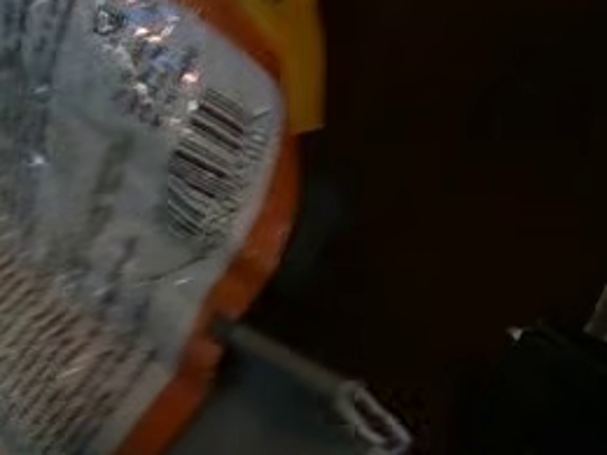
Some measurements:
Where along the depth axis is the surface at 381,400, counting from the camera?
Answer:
Around 13.0 centimetres.
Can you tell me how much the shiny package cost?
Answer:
No, I can't tell its price from this photo.
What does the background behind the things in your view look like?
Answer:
A very dark, brownish-black surface.
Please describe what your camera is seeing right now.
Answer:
A shiny, crinkled package with an orange edge, blurry print and a barcode fills the left side of the view. Something yellow is at the top, and a grey piece with a loop-like end is near the bottom. The rest of the view is very dark, with a black shape at the lower right.
